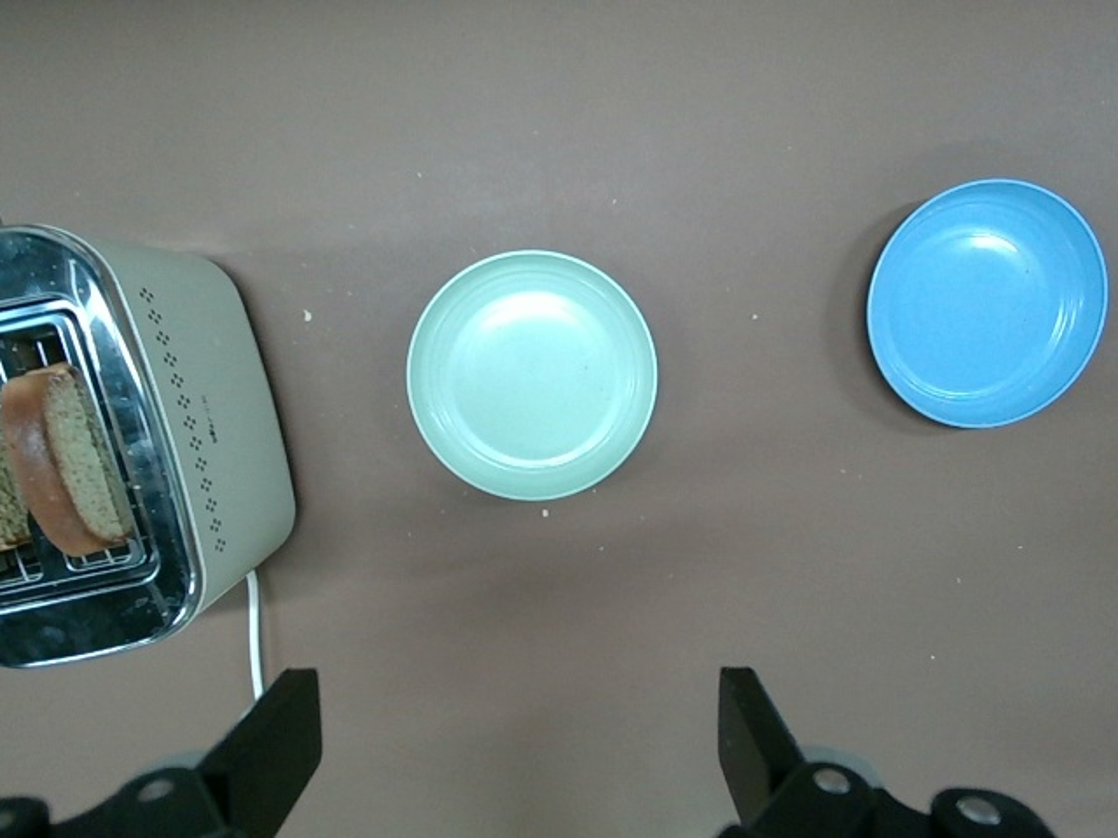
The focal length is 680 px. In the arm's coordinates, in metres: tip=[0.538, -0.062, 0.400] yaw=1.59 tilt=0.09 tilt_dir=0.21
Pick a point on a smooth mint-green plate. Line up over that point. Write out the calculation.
Smooth mint-green plate: at (533, 353)
Where the gripper would land: (543, 415)
Error right in the image ≈ -0.008 m
Error up in the image ≈ 0.051 m
Image right, in the arm's axes = (cos(yaw), sin(yaw)) = (cos(1.59), sin(1.59)) = (-0.019, 1.000)
Image up, in the arm's axes = (-sin(yaw), cos(yaw)) = (-1.000, -0.019)
Move = error right · image right + error up · image up = -0.008 · (-0.019, 1.000) + 0.051 · (-1.000, -0.019) = (-0.051, -0.009) m
Target = tip + move = (0.538, -0.062) + (-0.051, -0.009) = (0.487, -0.071) m
Distance to move = √((-0.051)² + (-0.009)²) = 0.052 m
Already lined up (within 0.02 m)? 0.052 ≥ 0.02, so no
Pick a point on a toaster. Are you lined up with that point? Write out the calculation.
Toaster: at (149, 322)
Where the gripper would land: (543, 415)
Error right in the image ≈ -0.228 m
Error up in the image ≈ 0.084 m
Image right, in the arm's axes = (cos(yaw), sin(yaw)) = (cos(1.59), sin(1.59)) = (-0.019, 1.000)
Image up, in the arm's axes = (-sin(yaw), cos(yaw)) = (-1.000, -0.019)
Move = error right · image right + error up · image up = -0.228 · (-0.019, 1.000) + 0.084 · (-1.000, -0.019) = (-0.080, -0.230) m
Target = tip + move = (0.538, -0.062) + (-0.080, -0.230) = (0.458, -0.292) m
Distance to move = √((-0.080)² + (-0.230)²) = 0.244 m
Lined up (within 0.02 m)? 0.244 ≥ 0.02, so no
